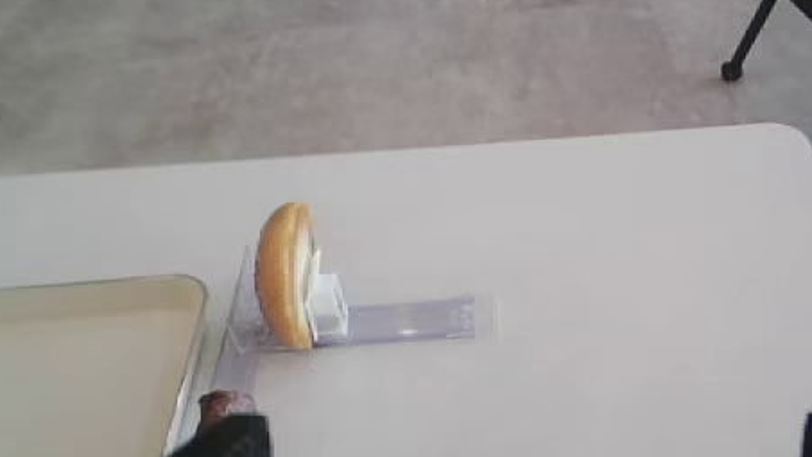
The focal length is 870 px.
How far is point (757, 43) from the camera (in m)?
2.178
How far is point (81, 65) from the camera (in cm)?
212.3
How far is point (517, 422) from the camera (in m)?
0.549
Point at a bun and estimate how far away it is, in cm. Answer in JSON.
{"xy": [287, 237], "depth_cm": 53.9}
